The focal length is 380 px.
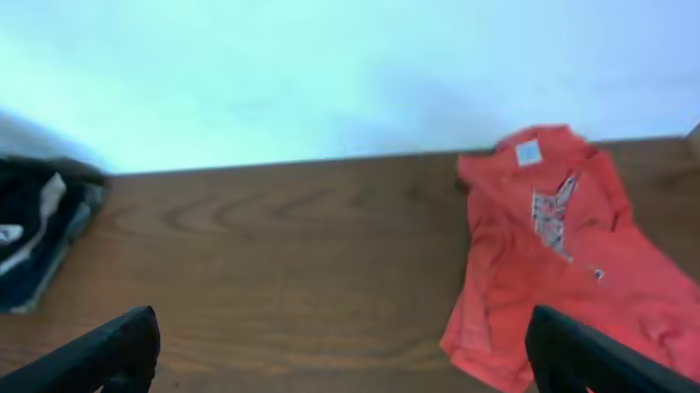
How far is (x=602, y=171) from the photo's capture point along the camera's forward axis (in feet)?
1.958

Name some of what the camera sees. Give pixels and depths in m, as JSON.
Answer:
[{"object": "shirt", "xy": [551, 258], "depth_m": 0.529}]

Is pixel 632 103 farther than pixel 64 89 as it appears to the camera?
Yes

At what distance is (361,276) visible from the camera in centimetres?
55.7

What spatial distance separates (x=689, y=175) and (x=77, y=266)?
1.000 m

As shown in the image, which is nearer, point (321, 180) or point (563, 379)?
point (563, 379)

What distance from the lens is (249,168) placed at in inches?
27.17

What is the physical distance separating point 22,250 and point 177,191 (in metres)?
0.238

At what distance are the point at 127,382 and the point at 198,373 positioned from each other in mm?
489

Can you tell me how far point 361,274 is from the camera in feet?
1.830

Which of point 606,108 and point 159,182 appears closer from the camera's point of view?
point 606,108

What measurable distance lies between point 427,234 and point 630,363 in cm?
52.5

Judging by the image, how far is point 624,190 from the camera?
0.592m

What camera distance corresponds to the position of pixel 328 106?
57.2cm

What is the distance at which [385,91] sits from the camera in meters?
0.550

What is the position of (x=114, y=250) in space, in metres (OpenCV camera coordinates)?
(-0.400, 0.092, 0.621)

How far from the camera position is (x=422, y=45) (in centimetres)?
48.6

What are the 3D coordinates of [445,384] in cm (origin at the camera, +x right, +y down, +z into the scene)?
(12.0, 23.5, 46.7)
